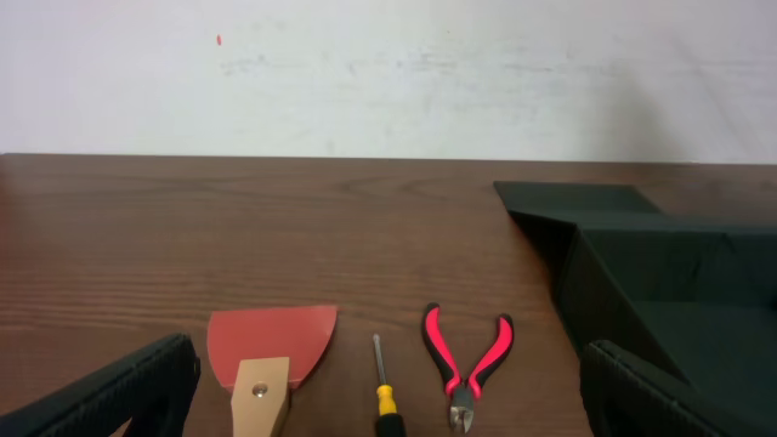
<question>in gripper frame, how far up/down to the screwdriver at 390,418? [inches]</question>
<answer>Down by 5.7 in</answer>
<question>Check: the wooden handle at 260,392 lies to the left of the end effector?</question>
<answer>Yes</answer>
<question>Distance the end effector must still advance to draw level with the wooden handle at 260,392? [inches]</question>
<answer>Roughly 4.3 in</answer>
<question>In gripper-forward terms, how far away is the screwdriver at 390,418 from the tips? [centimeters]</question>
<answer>Roughly 9.4 cm</answer>
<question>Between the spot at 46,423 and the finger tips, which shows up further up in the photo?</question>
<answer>The finger tips</answer>
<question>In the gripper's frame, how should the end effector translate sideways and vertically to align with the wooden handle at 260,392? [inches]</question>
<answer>Left by 3.4 in, down by 5.6 in</answer>
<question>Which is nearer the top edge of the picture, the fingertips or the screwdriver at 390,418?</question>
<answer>The fingertips</answer>
